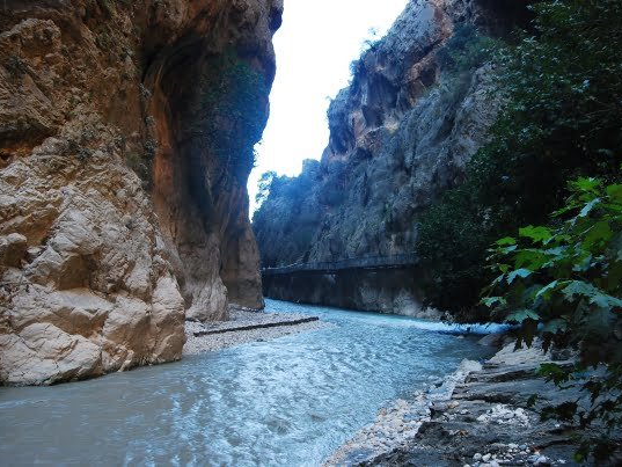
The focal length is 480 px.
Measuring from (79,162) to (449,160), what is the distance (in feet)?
81.1

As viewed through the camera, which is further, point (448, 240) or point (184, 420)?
point (448, 240)

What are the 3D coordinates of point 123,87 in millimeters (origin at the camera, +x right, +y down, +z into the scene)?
(-4455, -3470, 11455)

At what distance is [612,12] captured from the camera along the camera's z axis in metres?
7.82

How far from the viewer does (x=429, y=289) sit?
17.8 m

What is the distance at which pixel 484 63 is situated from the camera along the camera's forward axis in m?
29.6

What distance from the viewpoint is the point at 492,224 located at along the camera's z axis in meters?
15.1

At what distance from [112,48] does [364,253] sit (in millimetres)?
33187

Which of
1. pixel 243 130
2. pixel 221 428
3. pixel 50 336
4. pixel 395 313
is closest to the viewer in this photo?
pixel 221 428

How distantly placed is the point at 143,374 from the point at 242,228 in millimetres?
21072

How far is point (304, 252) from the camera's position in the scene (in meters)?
59.8

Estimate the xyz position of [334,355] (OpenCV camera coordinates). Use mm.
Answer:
(604, 3146, 12292)

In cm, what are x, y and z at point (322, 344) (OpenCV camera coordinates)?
(36, 340, 1455)

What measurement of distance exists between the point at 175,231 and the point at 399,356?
10.6 metres

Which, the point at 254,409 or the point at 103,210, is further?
the point at 103,210

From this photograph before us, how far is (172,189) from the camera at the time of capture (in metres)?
18.6

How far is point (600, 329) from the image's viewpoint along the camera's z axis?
6.44 feet

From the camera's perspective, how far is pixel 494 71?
27.1m

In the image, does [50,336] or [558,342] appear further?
[50,336]

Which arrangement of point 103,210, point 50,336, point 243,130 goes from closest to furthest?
point 50,336 < point 103,210 < point 243,130

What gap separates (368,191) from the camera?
45.1 m

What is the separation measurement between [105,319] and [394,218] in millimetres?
30872

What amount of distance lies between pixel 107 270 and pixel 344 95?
2128 inches
